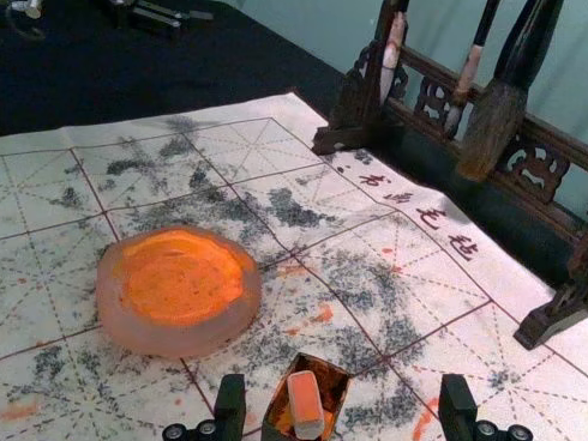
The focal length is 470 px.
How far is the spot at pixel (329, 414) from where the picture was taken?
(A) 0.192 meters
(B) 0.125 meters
(A)
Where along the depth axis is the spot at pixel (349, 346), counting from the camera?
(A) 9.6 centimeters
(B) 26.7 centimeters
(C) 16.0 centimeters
(B)
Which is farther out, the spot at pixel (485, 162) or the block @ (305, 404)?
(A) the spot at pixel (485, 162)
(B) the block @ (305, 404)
(A)
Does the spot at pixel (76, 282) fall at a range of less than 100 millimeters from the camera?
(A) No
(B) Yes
(A)
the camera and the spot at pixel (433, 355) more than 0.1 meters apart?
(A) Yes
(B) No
(A)
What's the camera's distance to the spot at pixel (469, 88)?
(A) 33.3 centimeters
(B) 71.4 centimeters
(A)
